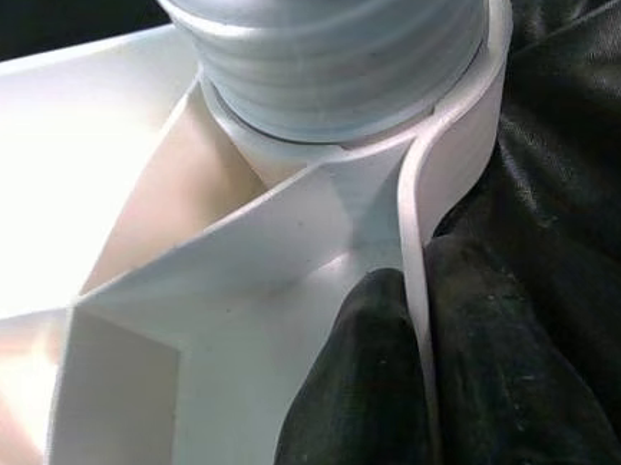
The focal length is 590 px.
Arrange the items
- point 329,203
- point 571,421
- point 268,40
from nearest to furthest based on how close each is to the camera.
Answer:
1. point 571,421
2. point 268,40
3. point 329,203

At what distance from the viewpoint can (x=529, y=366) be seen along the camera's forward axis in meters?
0.061

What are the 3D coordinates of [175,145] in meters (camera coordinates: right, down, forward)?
(-0.027, -0.018, 0.122)

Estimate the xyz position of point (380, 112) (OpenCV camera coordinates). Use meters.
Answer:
(0.011, -0.018, 0.089)

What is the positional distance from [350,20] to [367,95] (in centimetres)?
1.1

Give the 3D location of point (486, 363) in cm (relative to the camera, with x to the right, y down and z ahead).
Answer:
(1.9, 1.4, 6.3)

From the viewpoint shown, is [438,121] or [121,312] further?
[121,312]

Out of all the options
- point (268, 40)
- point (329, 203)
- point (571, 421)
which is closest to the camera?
point (571, 421)

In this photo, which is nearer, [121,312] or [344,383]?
[344,383]

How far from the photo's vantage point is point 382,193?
10.5cm

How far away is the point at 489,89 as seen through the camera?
9.4 centimetres

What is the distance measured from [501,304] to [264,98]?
0.149ft

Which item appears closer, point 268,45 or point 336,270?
point 268,45

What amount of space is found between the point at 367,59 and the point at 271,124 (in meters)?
0.021

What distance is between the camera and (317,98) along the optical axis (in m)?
0.085

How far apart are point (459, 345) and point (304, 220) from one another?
49mm

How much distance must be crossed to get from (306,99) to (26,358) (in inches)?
3.93

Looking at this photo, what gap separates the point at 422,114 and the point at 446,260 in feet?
0.083

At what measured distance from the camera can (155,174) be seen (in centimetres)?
12.2

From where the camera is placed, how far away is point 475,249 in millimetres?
82

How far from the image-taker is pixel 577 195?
0.383 feet

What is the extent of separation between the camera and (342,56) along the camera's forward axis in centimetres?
7.9

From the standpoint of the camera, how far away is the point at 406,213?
0.087 m
